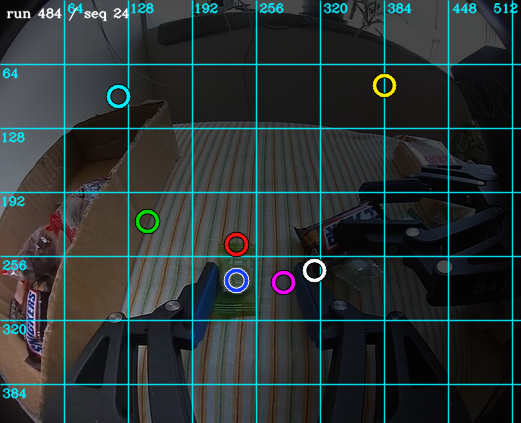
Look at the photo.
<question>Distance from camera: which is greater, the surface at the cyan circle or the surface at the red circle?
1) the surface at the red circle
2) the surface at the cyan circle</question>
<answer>2) the surface at the cyan circle</answer>
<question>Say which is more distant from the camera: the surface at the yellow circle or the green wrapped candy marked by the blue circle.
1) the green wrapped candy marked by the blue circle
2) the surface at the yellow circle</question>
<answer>2) the surface at the yellow circle</answer>
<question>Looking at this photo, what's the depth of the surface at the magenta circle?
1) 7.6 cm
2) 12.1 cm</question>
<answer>2) 12.1 cm</answer>
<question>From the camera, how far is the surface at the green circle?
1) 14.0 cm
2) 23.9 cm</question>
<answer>1) 14.0 cm</answer>
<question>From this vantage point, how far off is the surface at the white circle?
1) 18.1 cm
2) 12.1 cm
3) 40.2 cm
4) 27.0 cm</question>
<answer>2) 12.1 cm</answer>
